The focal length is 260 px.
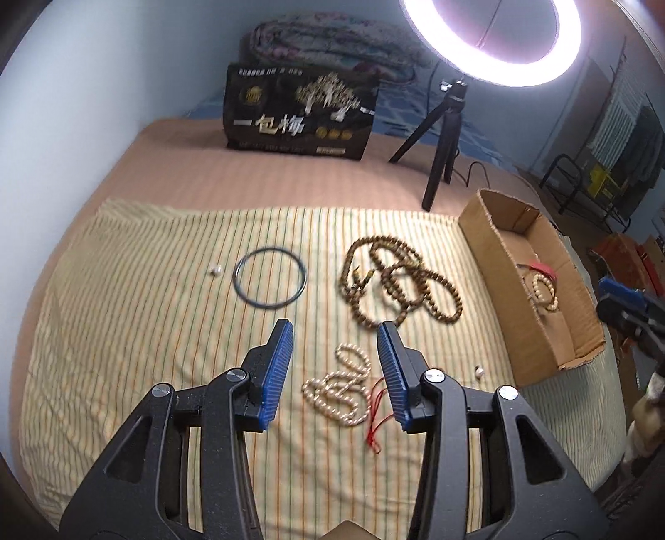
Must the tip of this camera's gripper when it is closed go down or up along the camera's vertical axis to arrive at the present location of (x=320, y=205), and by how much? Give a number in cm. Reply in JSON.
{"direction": "up", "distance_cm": 10.6}

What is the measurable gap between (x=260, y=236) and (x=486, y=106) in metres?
1.87

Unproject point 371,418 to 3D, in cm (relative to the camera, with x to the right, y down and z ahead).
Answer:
(3.0, 12.3, 17.4)

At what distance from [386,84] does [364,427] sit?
1.16 metres

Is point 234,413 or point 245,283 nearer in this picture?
point 234,413

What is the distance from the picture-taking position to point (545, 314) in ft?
0.85

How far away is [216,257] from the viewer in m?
0.24

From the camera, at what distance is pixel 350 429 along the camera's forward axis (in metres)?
0.17

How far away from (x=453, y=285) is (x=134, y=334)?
0.33m

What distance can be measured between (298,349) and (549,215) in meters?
0.69

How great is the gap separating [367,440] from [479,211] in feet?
0.94

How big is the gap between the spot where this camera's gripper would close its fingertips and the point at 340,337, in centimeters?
8.9

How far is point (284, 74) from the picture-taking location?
11.65 inches

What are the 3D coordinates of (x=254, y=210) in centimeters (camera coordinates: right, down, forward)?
(-9.2, -6.0, 28.4)

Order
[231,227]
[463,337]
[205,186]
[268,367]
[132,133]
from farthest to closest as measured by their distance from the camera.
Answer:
[132,133] > [205,186] > [231,227] > [463,337] > [268,367]

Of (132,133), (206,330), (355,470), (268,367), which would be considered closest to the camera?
(268,367)

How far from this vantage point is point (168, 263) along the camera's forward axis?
0.22 m

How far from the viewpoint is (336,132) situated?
14.27 inches

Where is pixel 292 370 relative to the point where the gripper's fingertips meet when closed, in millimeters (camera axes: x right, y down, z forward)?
(-33, 52, 60)

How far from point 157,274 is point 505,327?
37.4 cm

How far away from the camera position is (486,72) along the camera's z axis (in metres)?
0.22

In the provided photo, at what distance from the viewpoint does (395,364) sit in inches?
3.30

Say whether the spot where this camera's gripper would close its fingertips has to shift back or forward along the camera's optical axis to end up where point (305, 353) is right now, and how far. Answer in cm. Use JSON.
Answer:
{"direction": "forward", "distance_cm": 7.1}

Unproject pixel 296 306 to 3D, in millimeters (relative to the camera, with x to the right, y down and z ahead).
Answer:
(-33, 40, 226)

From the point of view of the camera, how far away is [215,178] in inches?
12.64

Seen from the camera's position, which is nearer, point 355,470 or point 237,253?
point 355,470
